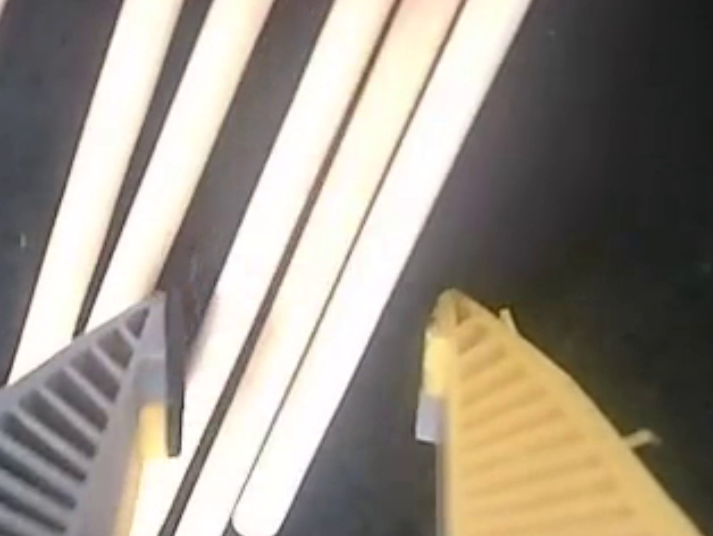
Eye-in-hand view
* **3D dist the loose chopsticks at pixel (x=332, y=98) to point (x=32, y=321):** 4.6 centimeters
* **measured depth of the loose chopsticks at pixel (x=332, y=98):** 11.4 centimeters
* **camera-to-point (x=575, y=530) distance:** 9.2 centimeters
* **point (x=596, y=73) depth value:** 11.5 centimeters
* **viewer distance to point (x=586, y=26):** 11.3 centimeters
